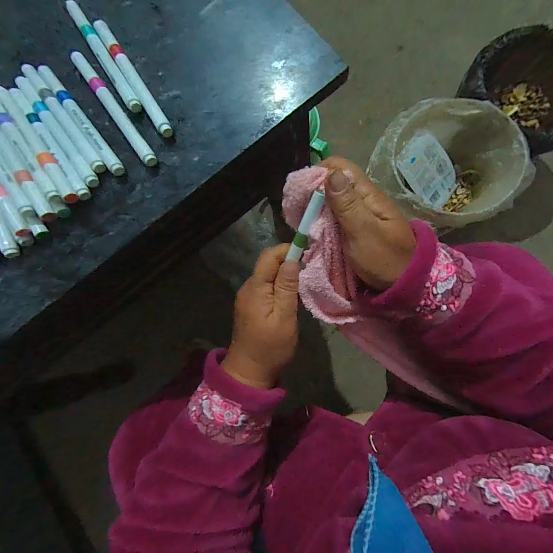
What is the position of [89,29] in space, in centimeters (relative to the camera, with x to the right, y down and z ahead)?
(-17.6, -23.1, 25.1)

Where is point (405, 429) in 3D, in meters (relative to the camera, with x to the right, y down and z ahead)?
(0.133, 0.157, 0.275)

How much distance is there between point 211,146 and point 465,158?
2.269 feet

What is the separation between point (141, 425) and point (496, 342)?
0.394 meters

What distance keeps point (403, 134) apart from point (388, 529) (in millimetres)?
649

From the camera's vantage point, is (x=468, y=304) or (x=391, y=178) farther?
(x=391, y=178)

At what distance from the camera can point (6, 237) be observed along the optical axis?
237 mm

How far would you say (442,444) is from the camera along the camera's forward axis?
207mm

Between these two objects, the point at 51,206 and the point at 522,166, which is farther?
the point at 522,166

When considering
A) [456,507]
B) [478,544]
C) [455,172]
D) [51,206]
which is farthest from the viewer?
[455,172]

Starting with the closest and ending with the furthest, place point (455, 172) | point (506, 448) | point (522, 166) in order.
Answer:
point (506, 448), point (522, 166), point (455, 172)

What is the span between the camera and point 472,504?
156 millimetres

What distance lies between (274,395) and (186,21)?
35.9 centimetres

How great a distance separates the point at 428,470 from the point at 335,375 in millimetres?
596

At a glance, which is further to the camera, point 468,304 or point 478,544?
point 468,304

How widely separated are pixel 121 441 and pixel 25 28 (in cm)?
47.4

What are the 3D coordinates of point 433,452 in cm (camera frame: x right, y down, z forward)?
(12.0, 13.5, 20.4)

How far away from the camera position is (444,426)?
0.730 ft

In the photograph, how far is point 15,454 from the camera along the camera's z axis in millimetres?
717

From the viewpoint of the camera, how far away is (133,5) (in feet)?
0.847

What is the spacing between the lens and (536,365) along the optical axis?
0.664ft

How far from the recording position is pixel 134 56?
0.247 m

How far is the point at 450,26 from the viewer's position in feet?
2.853
